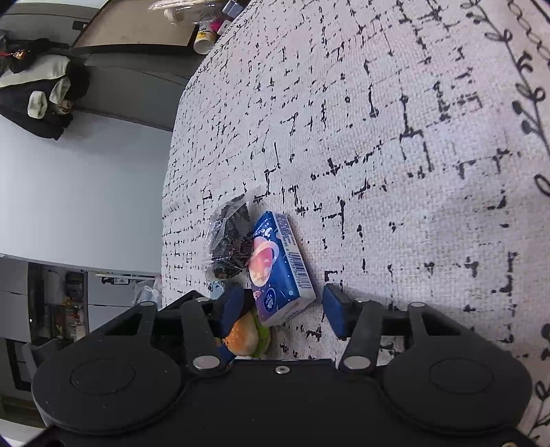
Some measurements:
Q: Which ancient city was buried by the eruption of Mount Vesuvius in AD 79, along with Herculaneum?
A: Pompeii
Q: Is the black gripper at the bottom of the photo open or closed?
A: Open
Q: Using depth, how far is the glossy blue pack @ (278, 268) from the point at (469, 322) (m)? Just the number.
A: 0.117
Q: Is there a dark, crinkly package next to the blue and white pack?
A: Yes, a dark, crinkly package is right beside it.
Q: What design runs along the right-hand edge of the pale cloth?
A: A dark leafy vine
